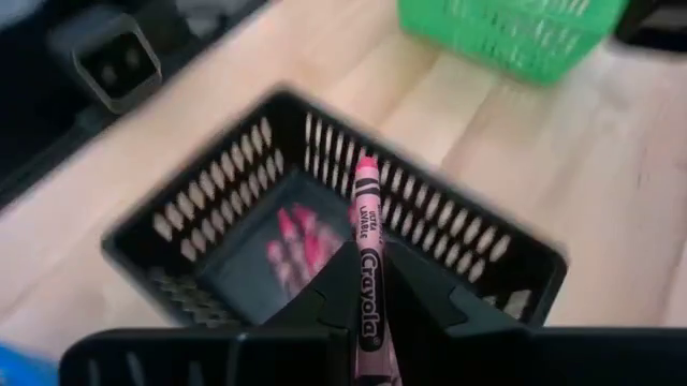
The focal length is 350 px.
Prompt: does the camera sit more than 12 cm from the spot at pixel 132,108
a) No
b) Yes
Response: b

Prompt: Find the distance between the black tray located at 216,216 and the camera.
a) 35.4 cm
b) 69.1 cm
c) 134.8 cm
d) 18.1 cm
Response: d

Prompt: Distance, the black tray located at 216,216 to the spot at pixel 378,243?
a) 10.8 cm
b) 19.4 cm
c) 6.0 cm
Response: a

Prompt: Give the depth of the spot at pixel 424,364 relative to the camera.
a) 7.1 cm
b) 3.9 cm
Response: a

